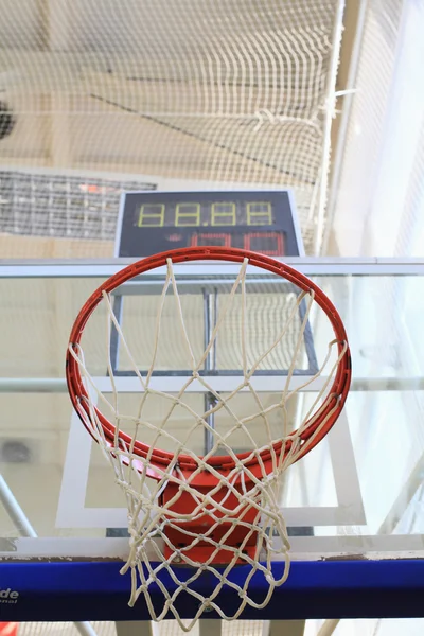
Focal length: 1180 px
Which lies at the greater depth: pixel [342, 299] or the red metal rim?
pixel [342, 299]
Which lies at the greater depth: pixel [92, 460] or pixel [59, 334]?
pixel [59, 334]
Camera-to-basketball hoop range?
210 cm
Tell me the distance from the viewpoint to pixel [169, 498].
210 cm
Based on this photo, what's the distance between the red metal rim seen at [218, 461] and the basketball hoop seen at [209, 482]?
5 cm
